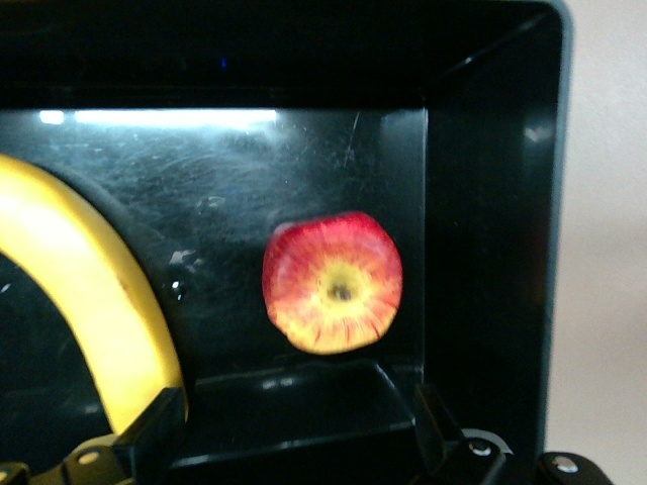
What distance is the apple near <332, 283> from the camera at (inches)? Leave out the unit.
6.9

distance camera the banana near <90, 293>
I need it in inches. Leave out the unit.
6.9

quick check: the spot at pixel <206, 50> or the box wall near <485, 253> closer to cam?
spot at pixel <206, 50>

